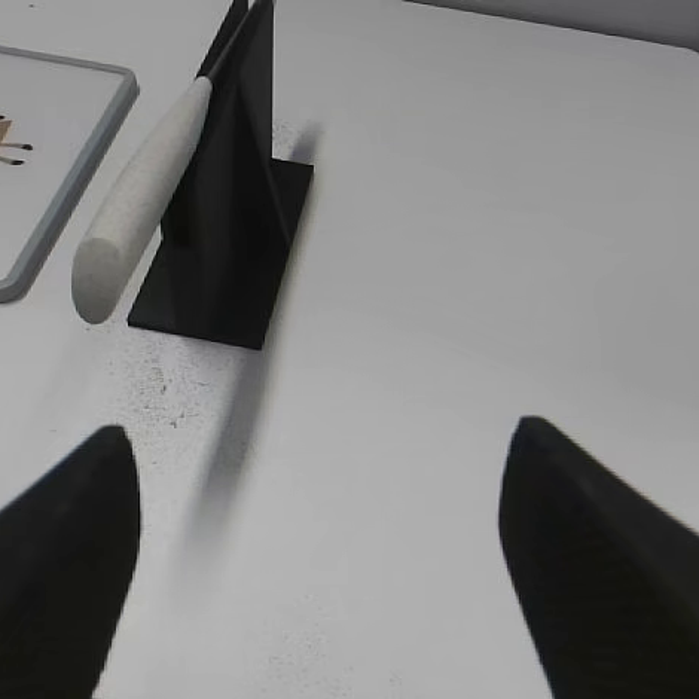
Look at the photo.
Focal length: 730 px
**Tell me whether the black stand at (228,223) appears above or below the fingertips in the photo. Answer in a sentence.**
The black stand at (228,223) appears above the fingertips in the photo.

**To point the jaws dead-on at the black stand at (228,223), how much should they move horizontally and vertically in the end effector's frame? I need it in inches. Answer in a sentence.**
Go 1.9 inches left and 1.6 inches down.

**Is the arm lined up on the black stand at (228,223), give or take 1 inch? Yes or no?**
No

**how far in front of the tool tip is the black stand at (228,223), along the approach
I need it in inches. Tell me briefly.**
Roughly 11.5 inches.

